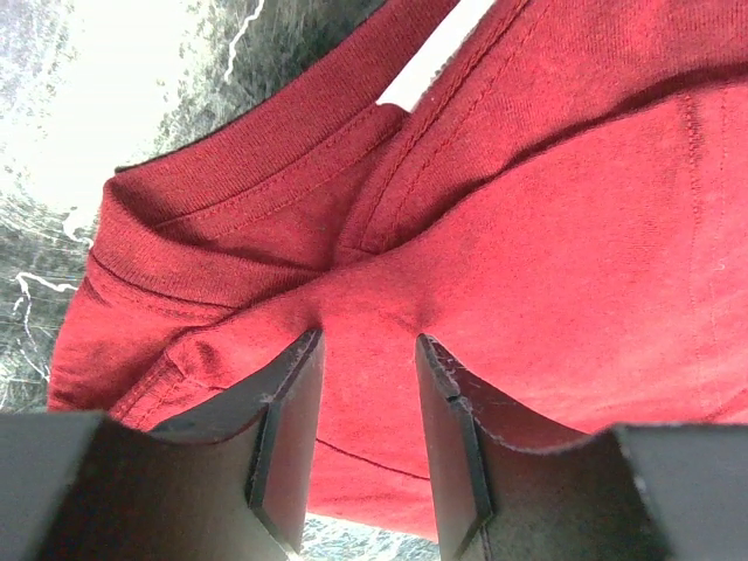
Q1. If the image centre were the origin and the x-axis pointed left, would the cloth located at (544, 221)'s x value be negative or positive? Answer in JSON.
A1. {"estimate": "negative"}

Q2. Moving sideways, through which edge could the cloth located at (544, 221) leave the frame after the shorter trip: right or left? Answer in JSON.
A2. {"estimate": "right"}

